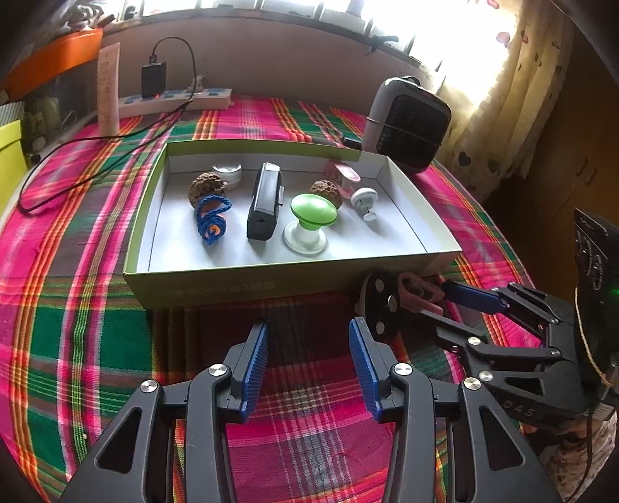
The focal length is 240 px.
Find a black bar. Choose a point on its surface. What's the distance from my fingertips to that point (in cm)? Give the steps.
Where the fingertips would meet: at (308, 325), depth ≈ 13.1 cm
Black bar: at (265, 201), depth ≈ 15.8 cm
Ahead = object depth − fingertip depth = 15.8 − 13.1 = 2.7 cm
Right of the fingertips ≈ -3.0 cm
Down from the fingertips ≈ -7.7 cm
Straight-line distance = √(ahead² + right² + down²) = √(2.7² + (-3.0)² + (-7.7)²) = 8.7 cm
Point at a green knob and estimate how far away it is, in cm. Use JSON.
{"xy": [313, 211], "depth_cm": 15.7}
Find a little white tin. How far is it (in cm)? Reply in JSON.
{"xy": [228, 172], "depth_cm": 18.5}
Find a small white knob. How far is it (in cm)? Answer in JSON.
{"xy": [364, 199], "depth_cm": 21.3}
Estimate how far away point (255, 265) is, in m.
0.11
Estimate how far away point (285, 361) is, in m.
0.12
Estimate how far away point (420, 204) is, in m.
0.22
